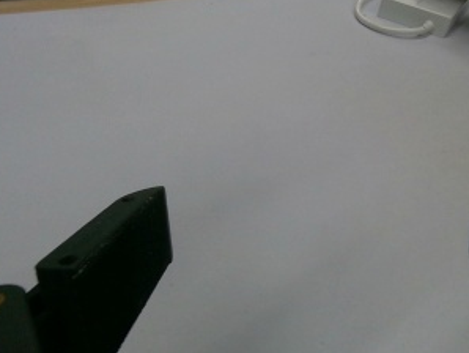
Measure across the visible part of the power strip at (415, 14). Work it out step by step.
Physical span ~ 9.5 cm
Opposite edges: (378, 14), (460, 14)
Span in the image = 460 - 378 = 82 px
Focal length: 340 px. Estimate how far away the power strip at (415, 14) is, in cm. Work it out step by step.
Distance from the camera = focal length * physical span / span in the image = 340 * 9.5 / 82 = 39.4 cm
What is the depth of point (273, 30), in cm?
36.4
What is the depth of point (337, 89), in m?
0.295
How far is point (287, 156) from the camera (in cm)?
22.9
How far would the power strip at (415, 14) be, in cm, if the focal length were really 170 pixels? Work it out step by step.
Distance from the camera = focal length * physical span / span in the image = 170 * 9.5 / 82 = 19.7 cm
